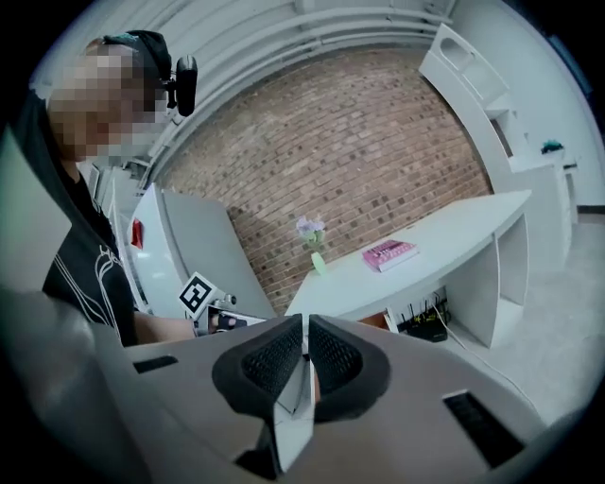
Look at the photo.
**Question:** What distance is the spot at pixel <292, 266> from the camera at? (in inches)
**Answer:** Around 42.0 inches.

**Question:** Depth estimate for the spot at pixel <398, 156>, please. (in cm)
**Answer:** 83.8 centimeters from the camera.

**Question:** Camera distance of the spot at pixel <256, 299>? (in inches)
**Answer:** 37.4 inches, roughly.

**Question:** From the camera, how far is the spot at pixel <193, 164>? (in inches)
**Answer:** Roughly 44.9 inches.

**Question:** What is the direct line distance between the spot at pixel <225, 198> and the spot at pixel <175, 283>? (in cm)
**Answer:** roughly 83.1 centimeters

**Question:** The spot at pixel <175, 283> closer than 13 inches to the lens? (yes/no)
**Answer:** No.

